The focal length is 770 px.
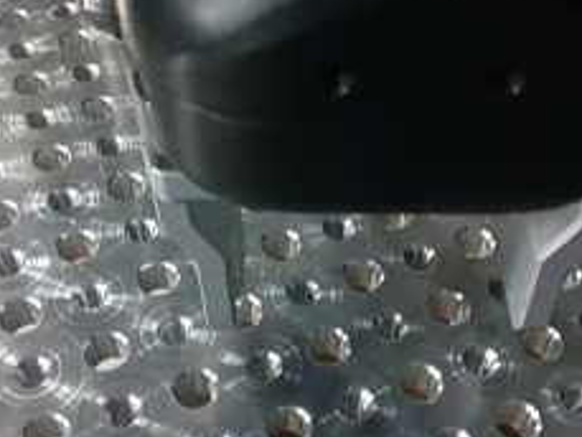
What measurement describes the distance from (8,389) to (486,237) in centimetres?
10.7

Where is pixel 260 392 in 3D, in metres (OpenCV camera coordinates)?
(-0.006, 0.034, 0.150)

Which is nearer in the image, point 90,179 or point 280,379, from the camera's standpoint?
point 280,379

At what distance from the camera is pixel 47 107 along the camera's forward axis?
200 millimetres

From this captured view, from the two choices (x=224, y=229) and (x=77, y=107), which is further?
(x=77, y=107)

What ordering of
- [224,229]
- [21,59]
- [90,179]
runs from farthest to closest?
[21,59] → [90,179] → [224,229]

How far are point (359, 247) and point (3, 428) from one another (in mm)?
82

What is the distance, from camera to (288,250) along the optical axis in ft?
0.57

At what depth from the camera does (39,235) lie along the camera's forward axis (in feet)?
0.57

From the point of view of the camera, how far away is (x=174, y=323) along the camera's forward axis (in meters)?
0.16

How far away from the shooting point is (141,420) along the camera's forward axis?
146mm

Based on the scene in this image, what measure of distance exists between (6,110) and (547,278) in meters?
0.14

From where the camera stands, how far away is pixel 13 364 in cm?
15.3

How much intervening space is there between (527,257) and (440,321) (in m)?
0.03

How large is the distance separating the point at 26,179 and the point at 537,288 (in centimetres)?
11.8

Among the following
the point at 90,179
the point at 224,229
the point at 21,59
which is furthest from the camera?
the point at 21,59

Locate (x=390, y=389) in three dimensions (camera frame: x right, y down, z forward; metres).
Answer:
(0.020, 0.034, 0.151)

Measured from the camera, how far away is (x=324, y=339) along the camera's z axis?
160mm

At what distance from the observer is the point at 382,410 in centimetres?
14.8

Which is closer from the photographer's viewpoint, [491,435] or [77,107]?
[491,435]

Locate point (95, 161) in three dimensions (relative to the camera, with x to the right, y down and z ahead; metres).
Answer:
(-0.047, -0.014, 0.189)

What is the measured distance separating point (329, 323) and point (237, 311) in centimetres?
1.9

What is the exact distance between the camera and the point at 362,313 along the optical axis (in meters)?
0.16
